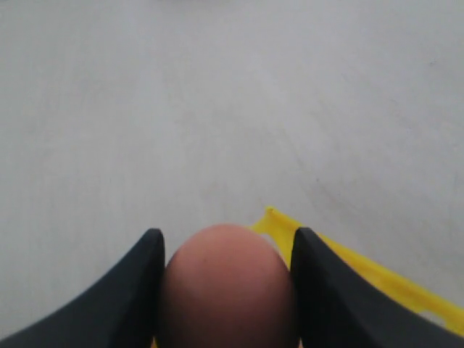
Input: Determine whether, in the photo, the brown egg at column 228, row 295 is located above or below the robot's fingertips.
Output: below
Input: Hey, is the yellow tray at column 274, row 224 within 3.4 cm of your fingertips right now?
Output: no
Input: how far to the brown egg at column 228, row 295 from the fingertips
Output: 3.3 cm
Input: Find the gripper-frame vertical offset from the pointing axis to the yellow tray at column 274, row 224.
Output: 2.9 cm down
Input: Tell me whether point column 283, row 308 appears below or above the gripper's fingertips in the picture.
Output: below
